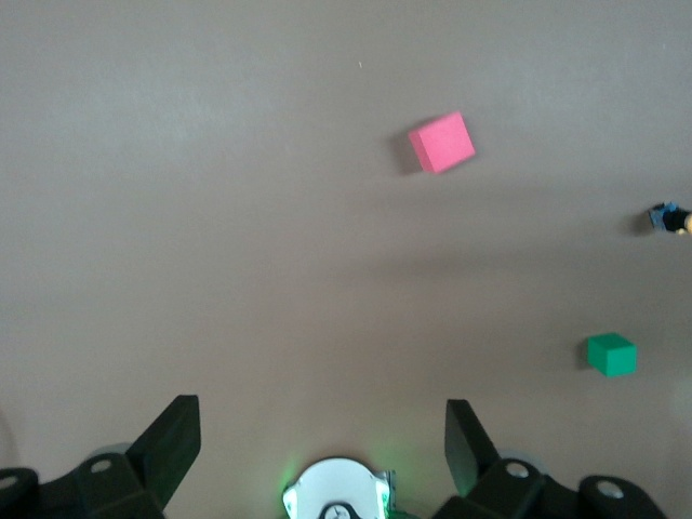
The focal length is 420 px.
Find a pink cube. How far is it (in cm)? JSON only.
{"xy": [443, 145], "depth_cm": 54.5}
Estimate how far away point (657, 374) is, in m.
0.742
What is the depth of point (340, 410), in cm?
70.9
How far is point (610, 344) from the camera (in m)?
0.682
